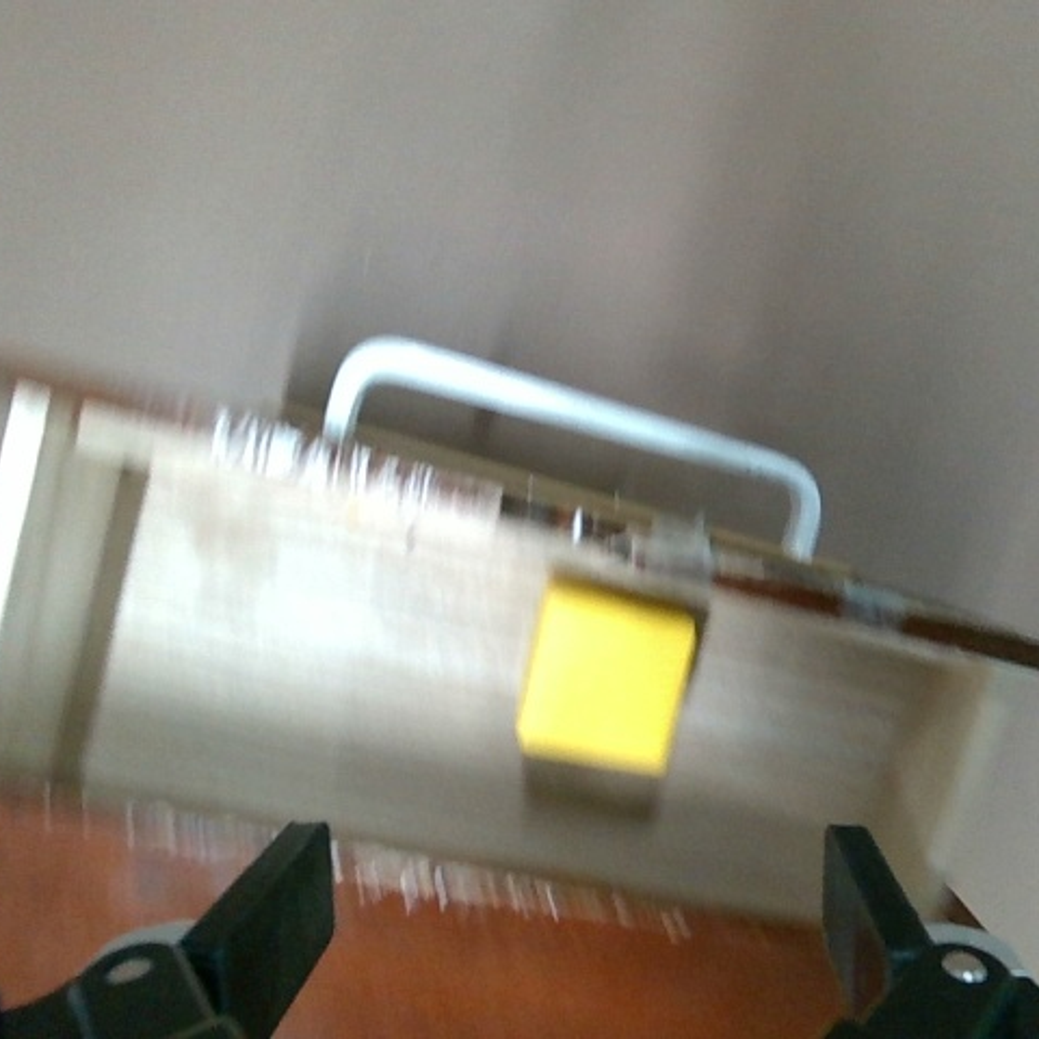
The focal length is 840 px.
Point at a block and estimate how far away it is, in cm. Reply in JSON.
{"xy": [609, 682], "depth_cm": 27.3}
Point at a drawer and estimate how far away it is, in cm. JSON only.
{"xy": [301, 628], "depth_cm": 30.4}
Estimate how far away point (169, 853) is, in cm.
22.0
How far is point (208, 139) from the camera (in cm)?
38.7
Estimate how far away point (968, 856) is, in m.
0.476
